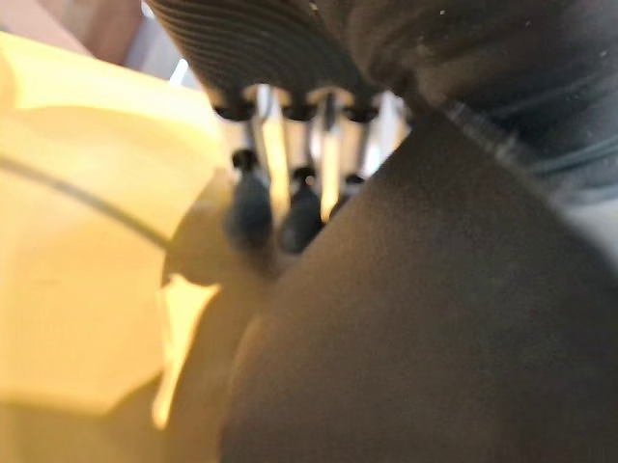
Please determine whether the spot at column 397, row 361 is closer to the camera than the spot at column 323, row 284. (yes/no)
Yes.
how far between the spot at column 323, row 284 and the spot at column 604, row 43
2.5 inches.
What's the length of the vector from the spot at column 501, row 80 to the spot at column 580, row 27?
0.5 inches.
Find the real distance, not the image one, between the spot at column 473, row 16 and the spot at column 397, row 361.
2.3 inches.
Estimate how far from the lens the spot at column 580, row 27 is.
1.6 inches.
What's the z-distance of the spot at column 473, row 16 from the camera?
2.0 inches.
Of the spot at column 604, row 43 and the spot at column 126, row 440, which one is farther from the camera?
The spot at column 126, row 440.
